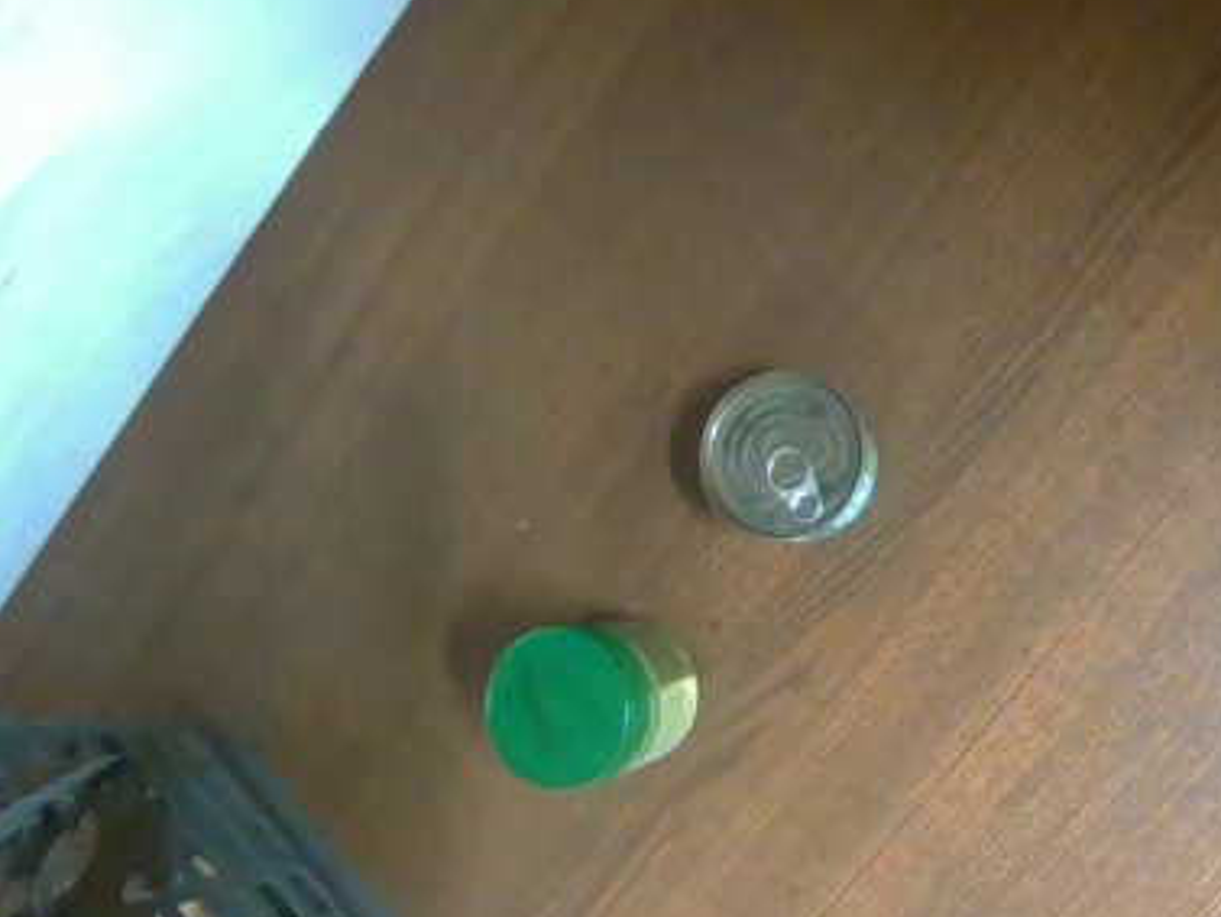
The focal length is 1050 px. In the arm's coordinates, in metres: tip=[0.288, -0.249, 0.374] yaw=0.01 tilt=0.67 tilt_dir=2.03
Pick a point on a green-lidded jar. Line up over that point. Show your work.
Green-lidded jar: at (597, 688)
Where the gripper would land: (1006, 646)
Offset right in the picture: about -0.154 m
Offset up in the picture: about -0.016 m
Picture right, in the arm's axes = (cos(yaw), sin(yaw)) = (cos(0.01), sin(0.01)) = (1.000, 0.010)
Picture up, in the arm's axes = (-sin(yaw), cos(yaw)) = (-0.010, 1.000)
Move = offset right * picture right + offset up * picture up = -0.154 * (1.000, 0.010) + (-0.016) * (-0.010, 1.000) = (-0.154, -0.018) m
New position = tip + move = (0.288, -0.249) + (-0.154, -0.018) = (0.134, -0.267) m
Distance to move = sqrt((-0.154)^2 + (-0.018)^2) = 0.155 m
Lined up already (within 0.02 m)? 0.155 >= 0.02, so no
